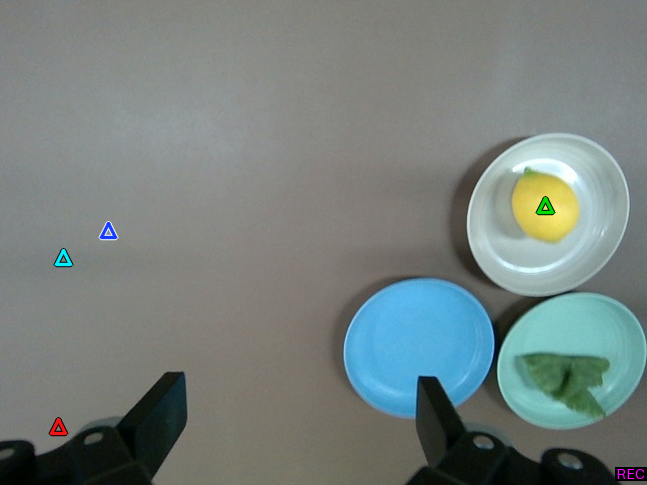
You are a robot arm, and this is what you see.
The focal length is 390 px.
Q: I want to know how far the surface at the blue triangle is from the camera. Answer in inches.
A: 19.6
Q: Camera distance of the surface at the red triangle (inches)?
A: 22.1
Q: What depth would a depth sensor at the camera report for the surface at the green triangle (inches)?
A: 16.9
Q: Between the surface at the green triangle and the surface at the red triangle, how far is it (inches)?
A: 28.0
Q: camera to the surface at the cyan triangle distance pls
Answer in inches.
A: 19.9
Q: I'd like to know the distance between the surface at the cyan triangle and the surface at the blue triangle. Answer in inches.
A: 2.9
